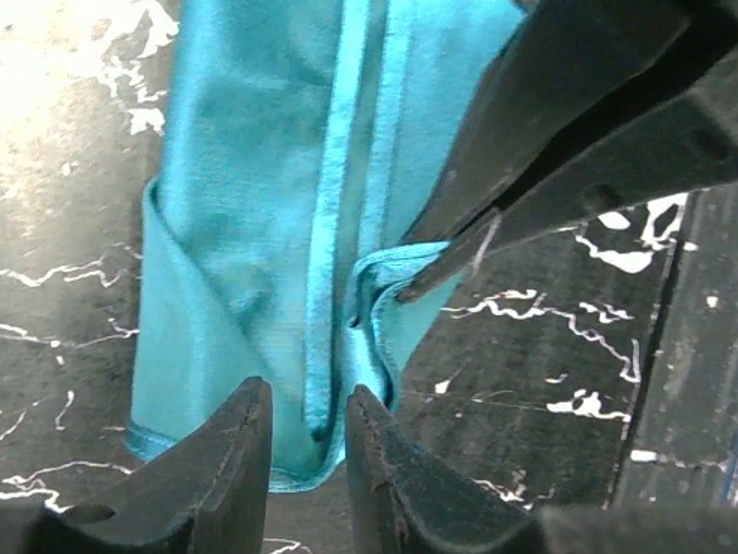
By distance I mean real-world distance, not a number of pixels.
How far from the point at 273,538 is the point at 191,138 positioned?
0.14 metres

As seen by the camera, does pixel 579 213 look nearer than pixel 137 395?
Yes

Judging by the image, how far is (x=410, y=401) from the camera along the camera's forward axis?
0.25 meters

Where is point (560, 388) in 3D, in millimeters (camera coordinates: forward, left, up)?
(276, -79, -47)

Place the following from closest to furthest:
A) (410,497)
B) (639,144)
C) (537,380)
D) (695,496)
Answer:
(410,497)
(639,144)
(537,380)
(695,496)

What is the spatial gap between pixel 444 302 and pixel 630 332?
0.09m

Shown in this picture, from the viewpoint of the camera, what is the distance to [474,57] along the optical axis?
23.7 centimetres

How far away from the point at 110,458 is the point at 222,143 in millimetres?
110

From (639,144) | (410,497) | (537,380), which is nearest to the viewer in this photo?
(410,497)

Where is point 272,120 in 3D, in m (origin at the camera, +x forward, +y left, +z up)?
(0.208, 0.031, 0.050)

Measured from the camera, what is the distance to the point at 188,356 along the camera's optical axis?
18.6 centimetres

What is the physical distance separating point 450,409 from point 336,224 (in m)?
0.09

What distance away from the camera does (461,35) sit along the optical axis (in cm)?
23.4

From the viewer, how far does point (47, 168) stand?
0.624ft

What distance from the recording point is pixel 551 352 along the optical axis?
0.27 m

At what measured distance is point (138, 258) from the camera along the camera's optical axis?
20.4cm

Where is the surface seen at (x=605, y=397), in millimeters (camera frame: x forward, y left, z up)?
(286, -101, -52)

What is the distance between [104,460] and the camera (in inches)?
8.11

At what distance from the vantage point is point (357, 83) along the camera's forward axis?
218 millimetres

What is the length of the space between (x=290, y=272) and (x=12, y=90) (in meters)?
0.10

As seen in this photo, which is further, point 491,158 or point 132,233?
point 132,233

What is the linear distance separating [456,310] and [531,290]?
34 millimetres

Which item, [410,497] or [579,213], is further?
[579,213]
